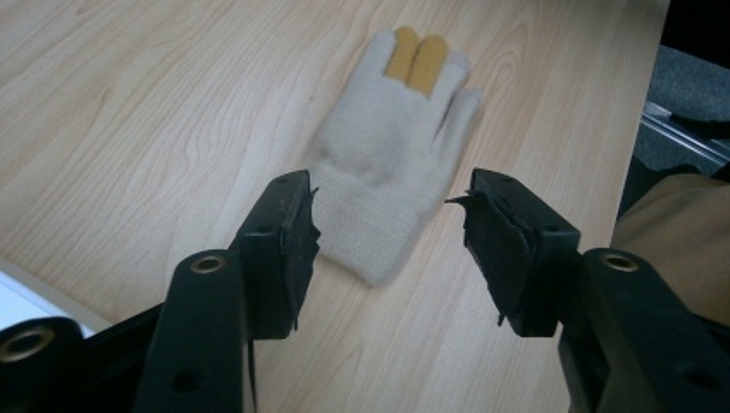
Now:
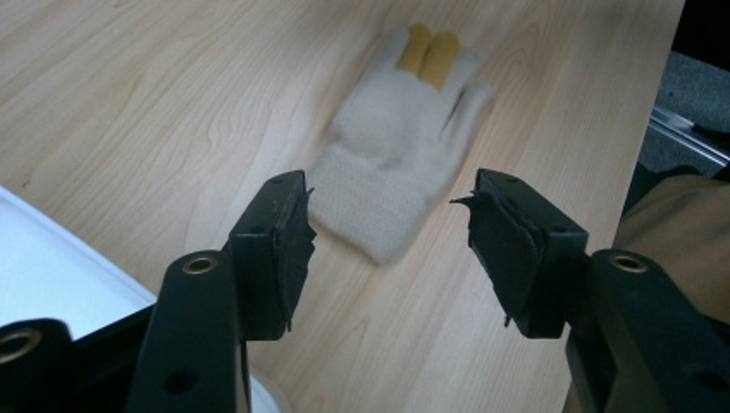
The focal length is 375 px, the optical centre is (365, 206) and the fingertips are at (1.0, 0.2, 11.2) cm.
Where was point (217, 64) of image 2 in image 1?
[193, 74]
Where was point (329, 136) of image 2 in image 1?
[316, 153]
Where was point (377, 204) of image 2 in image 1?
[368, 223]
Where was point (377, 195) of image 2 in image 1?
[369, 213]
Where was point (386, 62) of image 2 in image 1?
[372, 70]
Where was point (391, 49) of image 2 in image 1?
[377, 55]
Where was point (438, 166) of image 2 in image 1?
[430, 179]
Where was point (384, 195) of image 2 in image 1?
[376, 213]
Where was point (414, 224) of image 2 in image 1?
[407, 242]
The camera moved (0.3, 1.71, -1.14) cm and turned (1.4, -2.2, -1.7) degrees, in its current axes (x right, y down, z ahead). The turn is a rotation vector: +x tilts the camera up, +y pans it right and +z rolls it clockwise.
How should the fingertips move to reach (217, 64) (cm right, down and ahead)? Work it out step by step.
In image 1: (193, 74)
Lens distortion: small
Corrected for the turn = (193, 74) rotated by (-1.4, 2.2, 1.7) degrees = (215, 82)
Parallax in y = 82 - 64 = 18 px
Pixels from centre = 82 - 206 = -124 px
Depth = (focal length * move down - pixels from centre * move ahead) / parallax = (375 * 1.71 - (-124) * (-1.14)) / 18 = (641.25 - 141.36) / 18 = 499.89 / 18 = 27.8 cm
Right of the camera = (x - centre x) * depth / focal length = (217 - 365) * 27.8 / 375 = -11.0 cm
Down from the camera = (y - centre y) * depth / focal length = (64 - 206) * 27.8 / 375 = -10.5 cm
Offset = (right, down, depth) - fingertips = (-11.0, -10.5, 27.8) - (1.0, 0.2, 11.2) = (-12.0, -10.7, 16.6) cm
Between the fingers? no
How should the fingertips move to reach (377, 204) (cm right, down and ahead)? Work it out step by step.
In image 1: (368, 223)
Lens distortion: small
Corrected for the turn = (368, 223) rotated by (-1.4, 2.2, 1.7) degrees = (382, 233)
Parallax in y = 233 - 204 = 29 px
Pixels from centre = 233 - 206 = 27 px
Depth = (focal length * move down - pixels from centre * move ahead) / parallax = (375 * 1.71 - 27 * (-1.14)) / 29 = (641.25 - (-30.78)) / 29 = 672.03 / 29 = 23.2 cm
Right of the camera = (x - centre x) * depth / focal length = (377 - 365) * 23.2 / 375 = 0.7 cm
Down from the camera = (y - centre y) * depth / focal length = (204 - 206) * 23.2 / 375 = -0.1 cm
Offset = (right, down, depth) - fingertips = (0.7, -0.1, 23.2) - (1.0, 0.2, 11.2) = (-0.3, -0.3, 12.0) cm
Between the fingers? no
